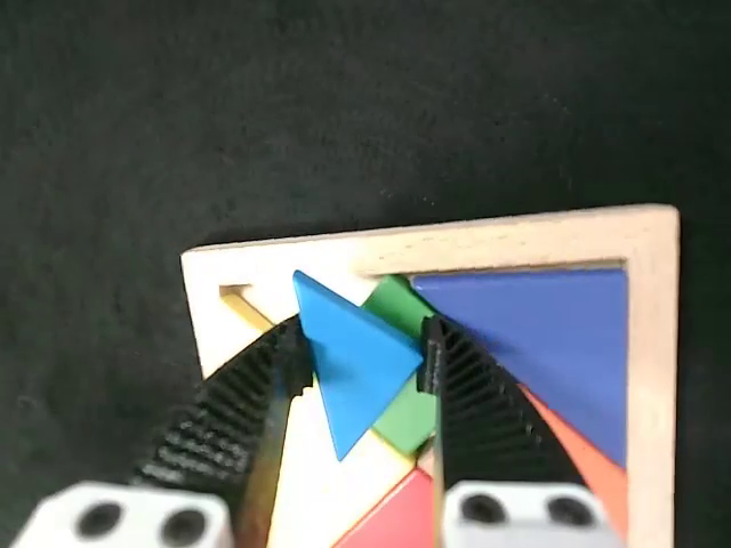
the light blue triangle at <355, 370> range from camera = 4.8 inches
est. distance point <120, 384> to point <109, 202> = 2.5 inches
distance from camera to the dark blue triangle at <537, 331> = 5.0 inches
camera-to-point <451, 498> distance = 3.1 inches
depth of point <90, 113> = 6.2 inches
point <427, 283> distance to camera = 5.2 inches
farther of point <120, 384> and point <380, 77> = Point <120, 384>
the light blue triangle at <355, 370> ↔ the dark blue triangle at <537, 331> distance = 1.8 inches
